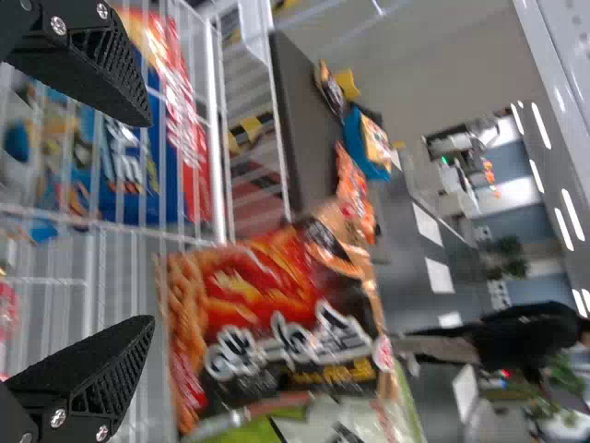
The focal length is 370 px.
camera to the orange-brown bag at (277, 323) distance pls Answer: 28.5 centimetres
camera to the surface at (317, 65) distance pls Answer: 133.0 centimetres
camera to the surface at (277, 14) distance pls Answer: 192.7 centimetres
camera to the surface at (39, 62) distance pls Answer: 10.2 centimetres
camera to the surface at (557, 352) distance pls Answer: 249.7 centimetres
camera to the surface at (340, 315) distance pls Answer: 28.0 centimetres
